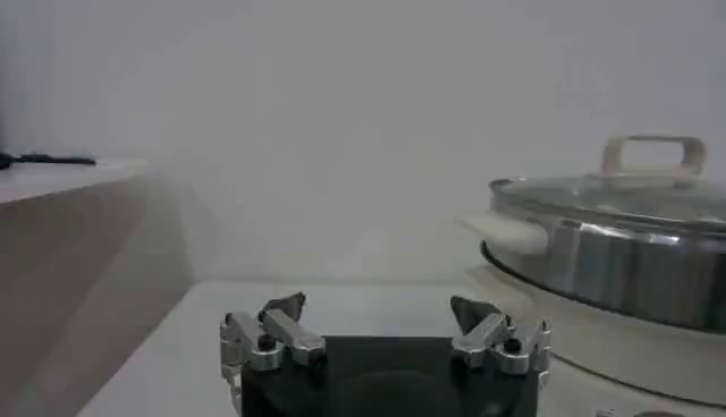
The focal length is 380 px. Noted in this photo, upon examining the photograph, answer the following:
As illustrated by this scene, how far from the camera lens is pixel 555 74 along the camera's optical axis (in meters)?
0.628

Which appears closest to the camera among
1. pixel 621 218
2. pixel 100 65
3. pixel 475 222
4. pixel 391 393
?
pixel 391 393

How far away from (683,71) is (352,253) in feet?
2.131

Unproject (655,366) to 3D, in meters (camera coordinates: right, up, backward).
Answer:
(0.215, -0.115, -0.272)

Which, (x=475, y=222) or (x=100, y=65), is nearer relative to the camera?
(x=475, y=222)

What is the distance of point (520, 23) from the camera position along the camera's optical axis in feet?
1.992

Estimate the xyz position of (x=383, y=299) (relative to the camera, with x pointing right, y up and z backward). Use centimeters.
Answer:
(3.9, -15.1, -62.1)

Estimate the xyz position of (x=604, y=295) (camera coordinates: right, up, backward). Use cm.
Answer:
(18.1, -6.4, -27.6)

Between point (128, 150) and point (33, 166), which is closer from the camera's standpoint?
point (33, 166)

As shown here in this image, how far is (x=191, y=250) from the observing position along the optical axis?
0.673m

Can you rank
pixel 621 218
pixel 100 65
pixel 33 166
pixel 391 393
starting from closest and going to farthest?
pixel 391 393 < pixel 621 218 < pixel 33 166 < pixel 100 65

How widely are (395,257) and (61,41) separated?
64.9 centimetres

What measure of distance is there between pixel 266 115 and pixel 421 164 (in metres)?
0.277

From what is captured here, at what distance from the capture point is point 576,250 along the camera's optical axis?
28.5 cm

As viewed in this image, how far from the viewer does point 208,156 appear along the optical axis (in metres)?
0.636

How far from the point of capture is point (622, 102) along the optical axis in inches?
25.35

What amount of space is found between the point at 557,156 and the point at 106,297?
86.0cm

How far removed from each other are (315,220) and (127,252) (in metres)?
0.345

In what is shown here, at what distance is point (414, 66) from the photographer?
615mm

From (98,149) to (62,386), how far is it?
1.553 feet

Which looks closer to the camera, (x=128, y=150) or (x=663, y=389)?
(x=663, y=389)

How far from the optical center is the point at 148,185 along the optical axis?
64.3 cm

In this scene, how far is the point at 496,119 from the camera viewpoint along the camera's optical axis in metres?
0.641
